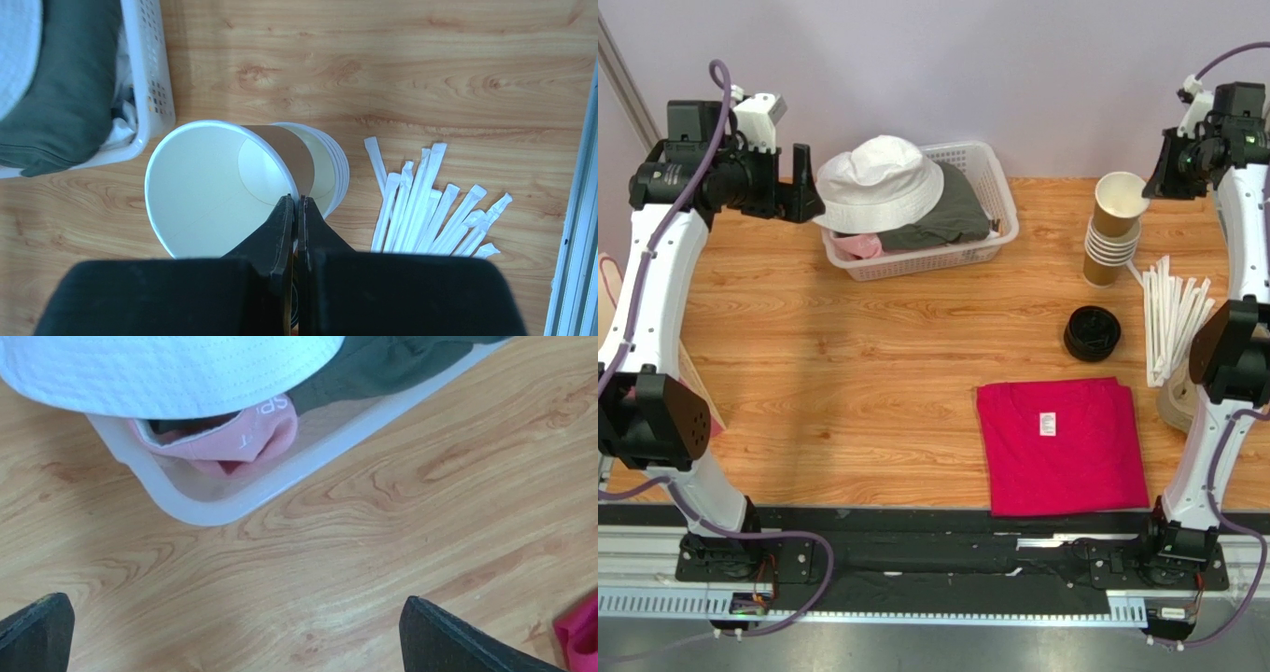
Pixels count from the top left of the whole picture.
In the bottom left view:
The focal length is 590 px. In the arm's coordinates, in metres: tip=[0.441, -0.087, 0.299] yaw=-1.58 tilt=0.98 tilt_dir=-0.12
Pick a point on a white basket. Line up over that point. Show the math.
White basket: pixel (236, 495)
Spot straight below the gripper: (171, 600)
Gap right in the picture ≈ 0.029 m
Gap up in the picture ≈ 0.062 m
Picture right, in the arm's axes = (cos(yaw), sin(yaw)) = (cos(-1.58), sin(-1.58)) = (-0.009, -1.000)
Picture up, in the arm's axes = (-sin(yaw), cos(yaw)) = (1.000, -0.009)
Move = gap right · picture right + gap up · picture up = 0.029 · (-0.009, -1.000) + 0.062 · (1.000, -0.009) = (0.062, -0.030) m
New position = tip + move = (0.441, -0.087) + (0.062, -0.030) = (0.503, -0.117) m
Distance to move = √(0.062² + (-0.030)²) = 0.069 m
Lined up already (within 0.02 m)? 0.069 ≥ 0.02, so no
